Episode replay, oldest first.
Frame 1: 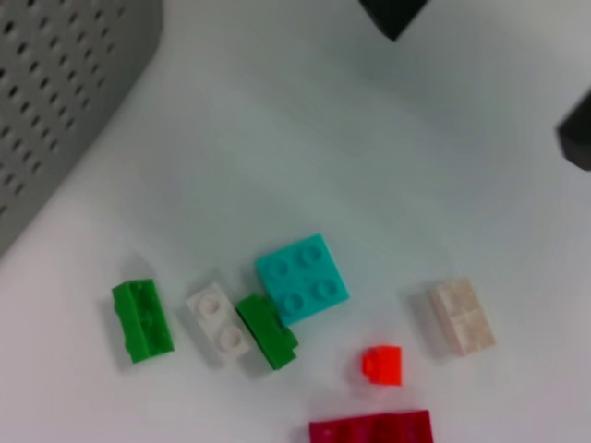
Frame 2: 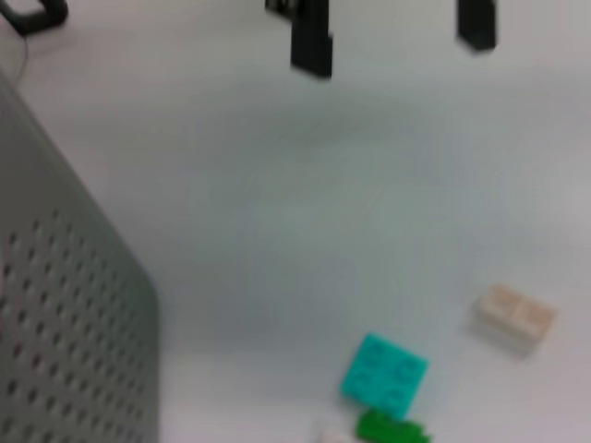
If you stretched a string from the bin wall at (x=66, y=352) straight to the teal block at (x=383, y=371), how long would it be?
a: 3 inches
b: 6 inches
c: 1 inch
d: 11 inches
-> b
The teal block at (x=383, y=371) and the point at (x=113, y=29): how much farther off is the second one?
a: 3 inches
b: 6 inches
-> b
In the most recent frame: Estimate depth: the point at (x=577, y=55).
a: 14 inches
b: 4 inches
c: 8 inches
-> a
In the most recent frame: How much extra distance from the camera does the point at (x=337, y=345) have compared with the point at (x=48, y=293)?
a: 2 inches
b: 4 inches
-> b
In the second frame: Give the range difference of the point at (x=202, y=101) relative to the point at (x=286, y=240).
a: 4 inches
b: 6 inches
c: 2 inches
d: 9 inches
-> c
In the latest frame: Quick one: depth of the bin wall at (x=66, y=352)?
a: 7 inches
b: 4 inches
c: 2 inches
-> a
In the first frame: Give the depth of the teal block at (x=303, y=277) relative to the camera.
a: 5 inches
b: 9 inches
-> b
